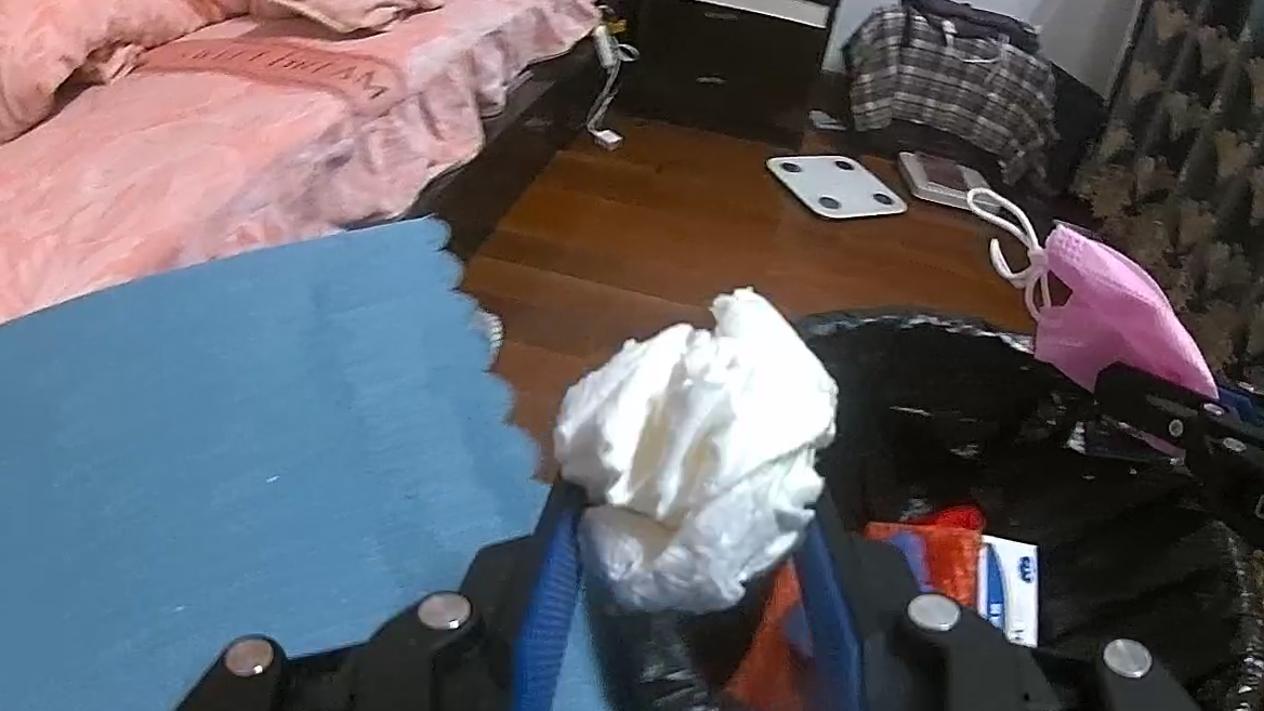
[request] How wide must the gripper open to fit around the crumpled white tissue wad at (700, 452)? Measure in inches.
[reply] 1.9in
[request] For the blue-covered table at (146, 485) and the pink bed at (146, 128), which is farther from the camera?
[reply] The pink bed
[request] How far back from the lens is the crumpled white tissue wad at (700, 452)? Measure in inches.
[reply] 3.7in
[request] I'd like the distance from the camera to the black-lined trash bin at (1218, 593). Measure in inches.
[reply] 10.0in
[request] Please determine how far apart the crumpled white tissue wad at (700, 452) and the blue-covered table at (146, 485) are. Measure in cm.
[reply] 29.7cm
